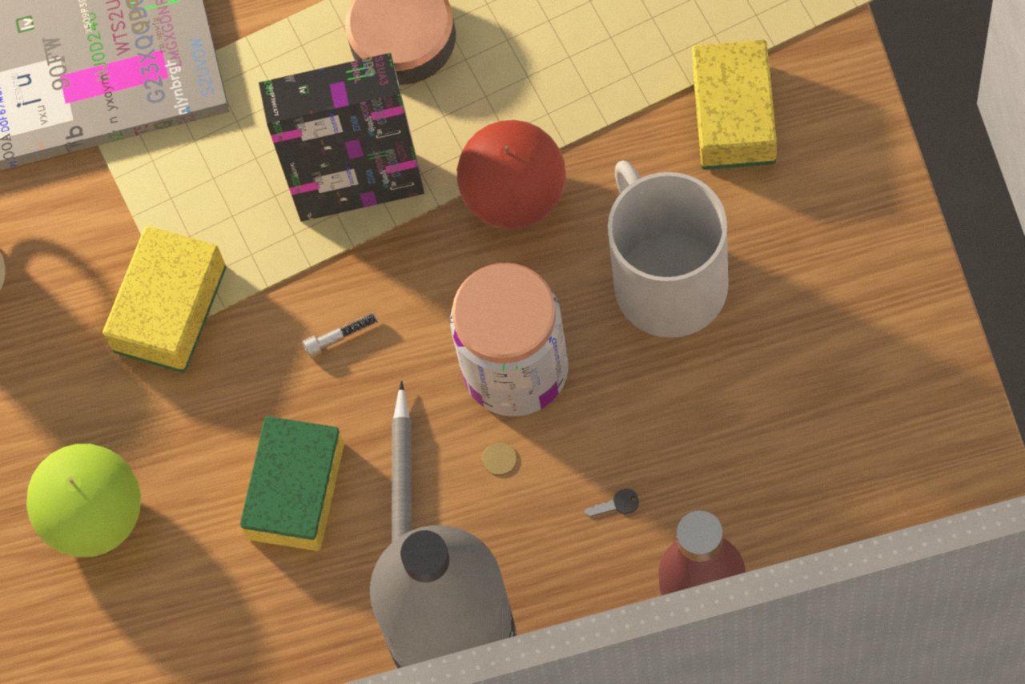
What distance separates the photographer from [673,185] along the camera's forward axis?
221.6 centimetres

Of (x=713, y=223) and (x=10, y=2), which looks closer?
(x=713, y=223)

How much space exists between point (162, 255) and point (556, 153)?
310mm

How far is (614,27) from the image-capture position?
93.34 inches

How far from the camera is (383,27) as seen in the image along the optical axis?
234.7 centimetres

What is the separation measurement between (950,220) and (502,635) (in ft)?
4.045

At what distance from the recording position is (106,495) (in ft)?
7.167

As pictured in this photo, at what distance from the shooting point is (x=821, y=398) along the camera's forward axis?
2246mm

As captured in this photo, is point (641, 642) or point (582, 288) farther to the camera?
point (582, 288)

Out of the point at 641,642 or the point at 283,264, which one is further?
the point at 283,264

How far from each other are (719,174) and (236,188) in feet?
1.238

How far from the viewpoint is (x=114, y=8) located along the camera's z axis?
2.395 meters

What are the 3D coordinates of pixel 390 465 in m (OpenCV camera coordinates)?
(-0.092, 0.093, 2.252)

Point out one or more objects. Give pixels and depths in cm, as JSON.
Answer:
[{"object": "sponge", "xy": [734, 104], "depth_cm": 229.3}, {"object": "bottle", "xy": [439, 595], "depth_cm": 192.1}]

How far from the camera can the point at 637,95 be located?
2.347 meters

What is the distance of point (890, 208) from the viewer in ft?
7.541

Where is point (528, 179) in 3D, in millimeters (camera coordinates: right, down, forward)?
(12, -123, 2250)

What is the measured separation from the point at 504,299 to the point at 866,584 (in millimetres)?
515
